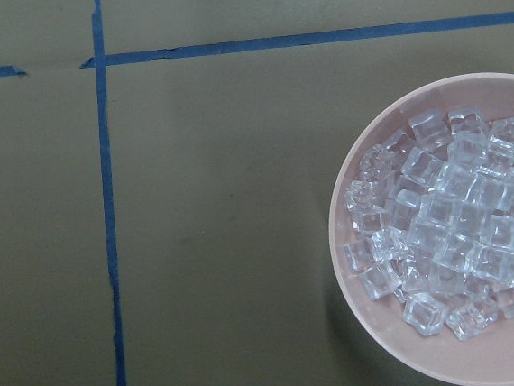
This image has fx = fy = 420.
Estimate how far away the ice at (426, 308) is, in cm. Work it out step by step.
Actual span ~ 2.7 cm
Endpoints: (414, 327), (434, 298)
Span in the image = sqrt((434 - 414)**2 + (327 - 298)**2) = 35 px
Depth = focal length * actual span / span in the image = 420 * 2.7 / 35 = 32.4 cm
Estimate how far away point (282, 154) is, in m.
0.374
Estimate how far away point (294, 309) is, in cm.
37.3
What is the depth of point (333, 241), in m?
0.275
